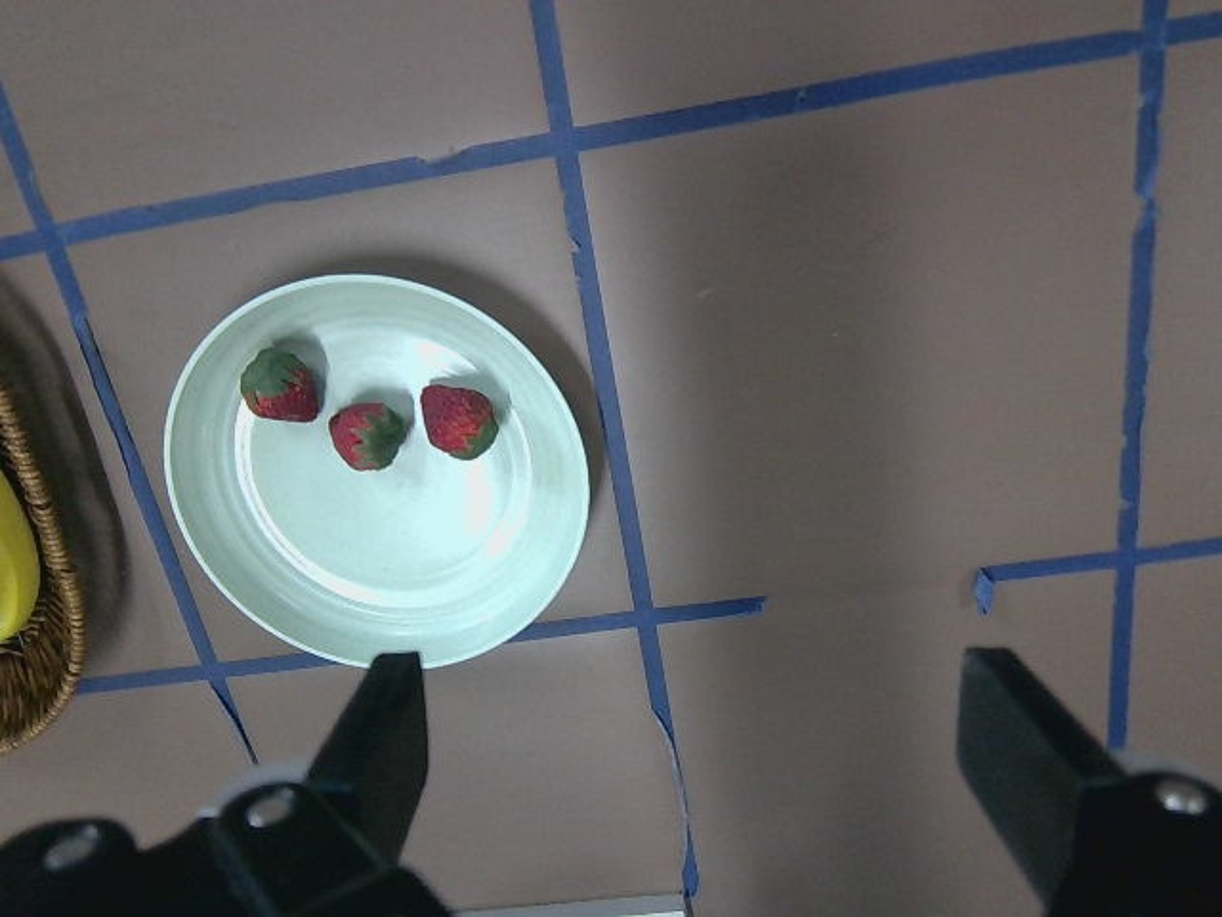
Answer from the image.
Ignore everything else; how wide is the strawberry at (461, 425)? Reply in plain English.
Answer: 3 cm wide.
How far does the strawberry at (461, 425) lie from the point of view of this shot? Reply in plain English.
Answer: It's 39 cm away.
